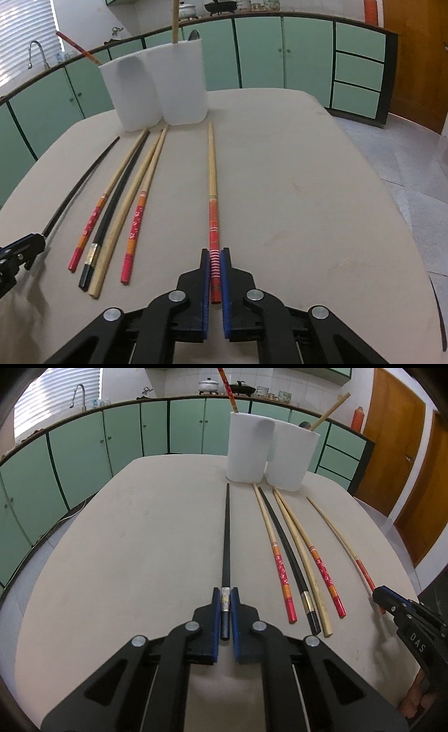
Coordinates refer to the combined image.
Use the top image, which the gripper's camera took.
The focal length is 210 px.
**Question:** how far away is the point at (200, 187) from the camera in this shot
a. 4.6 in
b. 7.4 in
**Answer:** b.

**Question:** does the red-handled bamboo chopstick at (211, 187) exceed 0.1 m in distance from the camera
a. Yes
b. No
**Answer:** a.

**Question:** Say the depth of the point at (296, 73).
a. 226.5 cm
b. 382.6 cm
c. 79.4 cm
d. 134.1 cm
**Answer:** d.

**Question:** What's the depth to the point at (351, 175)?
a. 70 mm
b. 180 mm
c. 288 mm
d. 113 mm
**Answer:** b.

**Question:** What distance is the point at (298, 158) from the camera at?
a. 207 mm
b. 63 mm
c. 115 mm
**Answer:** a.

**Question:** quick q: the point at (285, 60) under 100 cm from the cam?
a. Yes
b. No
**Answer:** b.

